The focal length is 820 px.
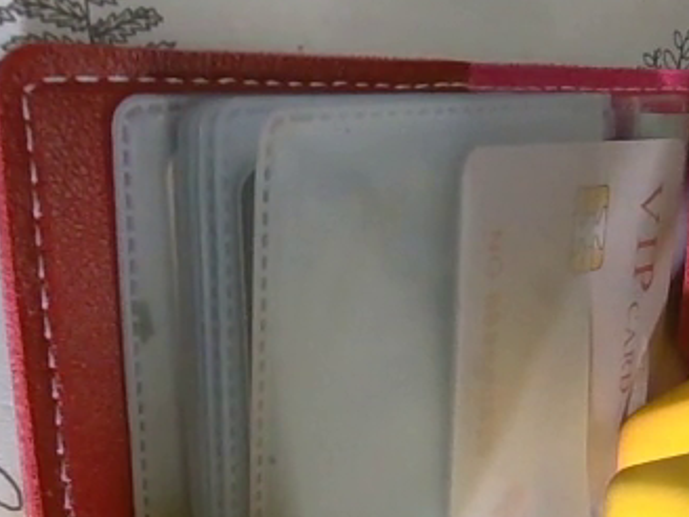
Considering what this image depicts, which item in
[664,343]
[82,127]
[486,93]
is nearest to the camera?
[82,127]

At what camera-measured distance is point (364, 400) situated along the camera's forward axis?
94 mm

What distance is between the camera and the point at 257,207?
0.083 meters

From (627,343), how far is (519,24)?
48mm

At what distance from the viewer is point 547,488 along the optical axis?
0.116 metres

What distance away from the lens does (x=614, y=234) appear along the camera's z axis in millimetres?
117

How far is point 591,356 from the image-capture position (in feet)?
0.385

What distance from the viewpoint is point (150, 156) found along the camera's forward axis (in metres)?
0.082

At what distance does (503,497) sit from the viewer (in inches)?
4.34

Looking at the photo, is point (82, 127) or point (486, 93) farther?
point (486, 93)

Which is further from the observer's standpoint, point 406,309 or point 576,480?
point 576,480

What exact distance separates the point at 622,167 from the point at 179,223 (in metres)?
0.064

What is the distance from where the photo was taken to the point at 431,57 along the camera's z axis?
0.106 meters

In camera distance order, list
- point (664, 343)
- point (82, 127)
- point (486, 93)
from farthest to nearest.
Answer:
1. point (664, 343)
2. point (486, 93)
3. point (82, 127)

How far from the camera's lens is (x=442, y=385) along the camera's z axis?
0.329 feet

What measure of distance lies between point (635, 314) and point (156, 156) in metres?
0.076

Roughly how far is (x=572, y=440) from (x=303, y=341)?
51 mm

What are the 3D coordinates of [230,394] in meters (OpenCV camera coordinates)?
(-0.012, 0.014, 0.085)

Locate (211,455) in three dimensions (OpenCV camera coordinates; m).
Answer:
(-0.015, 0.021, 0.087)

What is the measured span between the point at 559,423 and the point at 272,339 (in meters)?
0.050

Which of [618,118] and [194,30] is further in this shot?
[618,118]

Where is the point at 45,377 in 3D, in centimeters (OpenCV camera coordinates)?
(-3.0, 1.2, 8.0)
